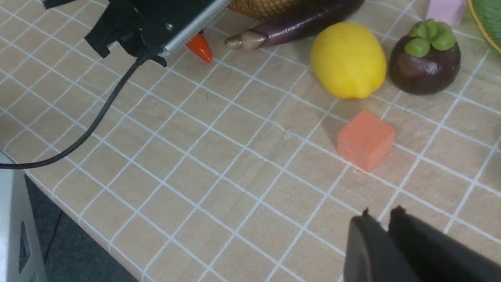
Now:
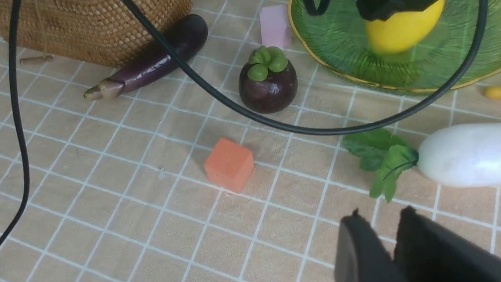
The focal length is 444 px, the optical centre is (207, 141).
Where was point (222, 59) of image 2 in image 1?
[375, 27]
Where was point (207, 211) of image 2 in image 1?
[329, 182]
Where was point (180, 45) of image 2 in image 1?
[333, 5]
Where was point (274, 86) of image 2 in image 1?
[433, 65]
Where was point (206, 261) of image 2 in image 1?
[319, 232]
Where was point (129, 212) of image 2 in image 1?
[248, 164]
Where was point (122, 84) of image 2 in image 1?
[265, 37]
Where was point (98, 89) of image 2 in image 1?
[240, 38]
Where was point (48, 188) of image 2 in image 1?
[175, 124]
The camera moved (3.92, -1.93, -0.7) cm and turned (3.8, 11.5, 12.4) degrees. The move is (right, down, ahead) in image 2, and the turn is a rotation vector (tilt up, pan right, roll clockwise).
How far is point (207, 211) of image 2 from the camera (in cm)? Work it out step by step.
Match in image 1: (329, 182)
Lens distortion: small
With the camera's turn undone = (329, 182) rotated by (-3.8, -11.5, -12.4) degrees = (247, 193)
Parallax in x = 247 − 207 = 40 px
Pixels from centre = 247 − 207 = 40 px
Depth = (focal length × move right − pixels from centre × move ahead) / parallax = (444 × 3.92 − 40 × (-0.7)) / 40 = (1740.48 − (-28)) / 40 = 1768.48 / 40 = 44.2 cm
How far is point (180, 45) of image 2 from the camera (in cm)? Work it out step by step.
Match in image 1: (333, 5)
Lens distortion: small
With the camera's turn undone = (333, 5) rotated by (-3.8, -11.5, -12.4) degrees = (213, 27)
Parallax in x = 213 − 180 = 33 px
Pixels from centre = 213 − 207 = 6 px
Depth = (focal length × move right − pixels from centre × move ahead) / parallax = (444 × 3.92 − 6 × (-0.7)) / 33 = (1740.48 − (-4.2)) / 33 = 1744.68 / 33 = 52.9 cm
